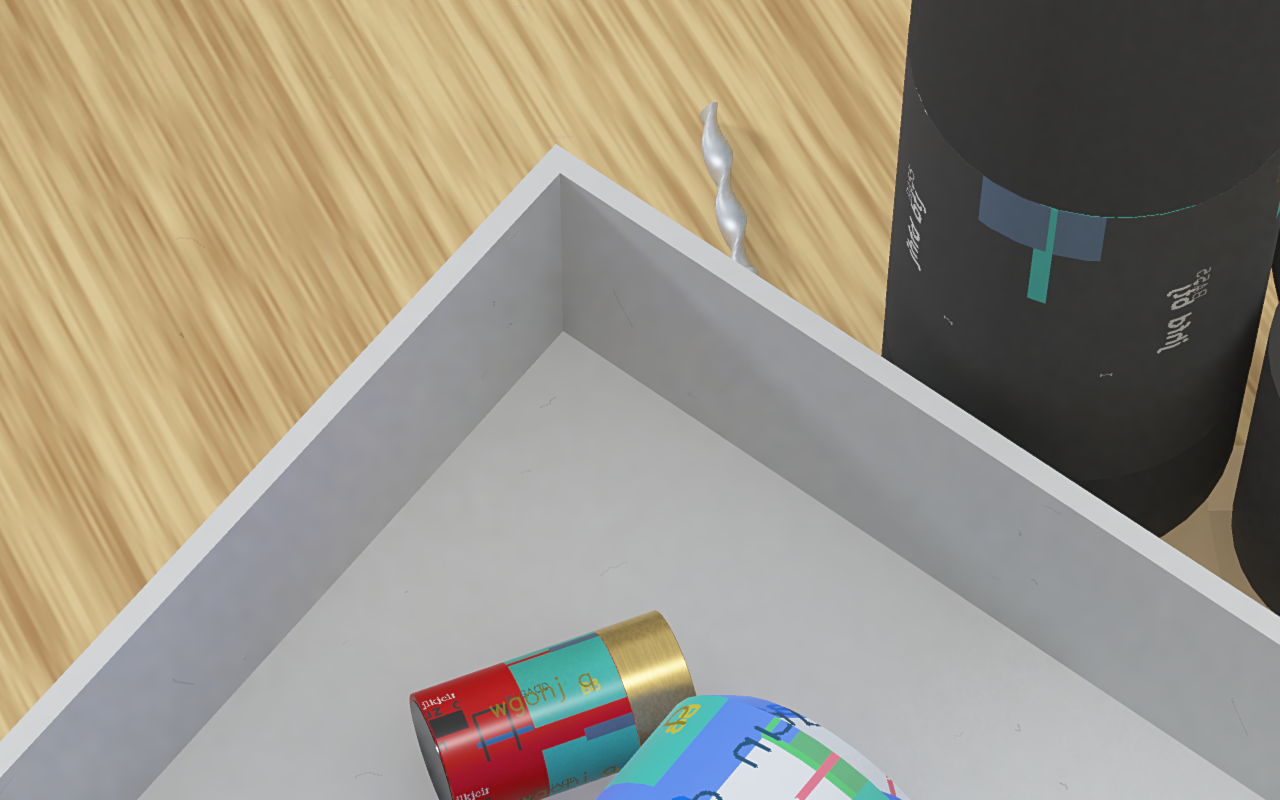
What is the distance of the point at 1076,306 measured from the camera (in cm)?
113.0

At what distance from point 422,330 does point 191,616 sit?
0.085 m

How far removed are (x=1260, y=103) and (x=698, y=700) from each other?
184 millimetres

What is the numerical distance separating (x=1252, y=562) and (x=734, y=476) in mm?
126

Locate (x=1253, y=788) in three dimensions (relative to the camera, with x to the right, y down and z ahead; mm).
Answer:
(143, 91, 1197)

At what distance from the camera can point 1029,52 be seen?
1.055m

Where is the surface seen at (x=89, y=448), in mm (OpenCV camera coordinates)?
(-134, 12, 1248)

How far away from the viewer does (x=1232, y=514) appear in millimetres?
1236

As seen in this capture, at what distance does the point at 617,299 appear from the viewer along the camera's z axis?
1.228 meters

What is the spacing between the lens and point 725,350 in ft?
3.971

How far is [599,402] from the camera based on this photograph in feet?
4.104

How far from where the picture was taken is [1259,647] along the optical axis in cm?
114.4

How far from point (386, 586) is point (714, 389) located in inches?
3.60

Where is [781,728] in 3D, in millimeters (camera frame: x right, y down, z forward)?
(31, 71, 1116)

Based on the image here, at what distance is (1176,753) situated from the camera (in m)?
1.204

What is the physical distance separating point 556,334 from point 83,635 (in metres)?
0.138

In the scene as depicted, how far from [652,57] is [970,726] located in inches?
8.08

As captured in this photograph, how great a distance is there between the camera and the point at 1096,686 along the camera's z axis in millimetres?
1212
